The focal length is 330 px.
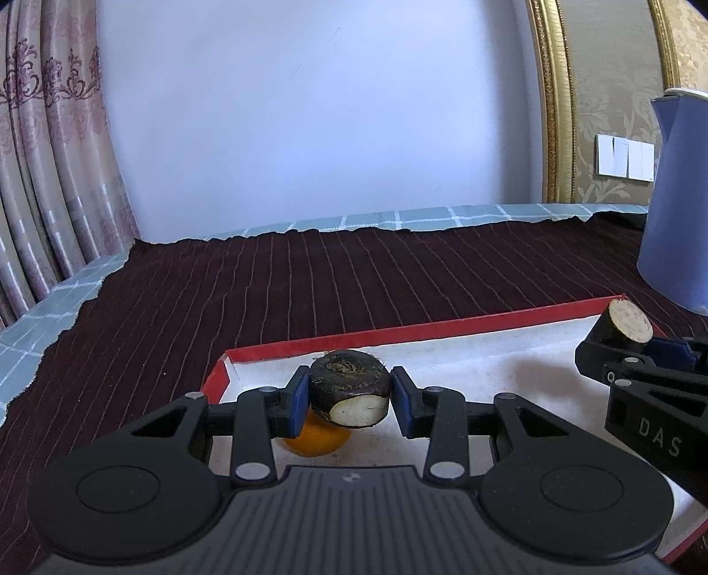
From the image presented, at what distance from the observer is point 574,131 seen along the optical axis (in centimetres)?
50.4

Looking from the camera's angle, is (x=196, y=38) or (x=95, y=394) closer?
(x=95, y=394)

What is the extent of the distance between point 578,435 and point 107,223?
1256 mm

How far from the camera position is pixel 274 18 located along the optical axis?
581 millimetres

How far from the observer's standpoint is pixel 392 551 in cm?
4.1

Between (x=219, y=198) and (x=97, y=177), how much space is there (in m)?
0.504

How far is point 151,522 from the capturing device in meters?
0.040

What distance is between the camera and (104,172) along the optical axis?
33.12 inches

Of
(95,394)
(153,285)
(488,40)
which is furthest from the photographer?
(488,40)

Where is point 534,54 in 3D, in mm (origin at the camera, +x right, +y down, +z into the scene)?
(370, -485, 457)

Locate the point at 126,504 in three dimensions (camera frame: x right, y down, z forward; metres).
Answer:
(-0.043, 0.040, 0.042)

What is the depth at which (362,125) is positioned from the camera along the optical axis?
705 mm

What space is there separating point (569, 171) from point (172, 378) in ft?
2.485

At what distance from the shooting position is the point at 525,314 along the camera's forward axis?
0.693 ft

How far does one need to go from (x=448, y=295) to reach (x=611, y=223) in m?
0.352

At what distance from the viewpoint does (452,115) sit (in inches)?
25.58

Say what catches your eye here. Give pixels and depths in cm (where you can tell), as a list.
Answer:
- pale checked cover [39,327]
- orange fruit [315,440]: 16.7 cm
- red-rimmed tray [398,334]: 21.8 cm

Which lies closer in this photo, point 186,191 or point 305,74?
point 305,74
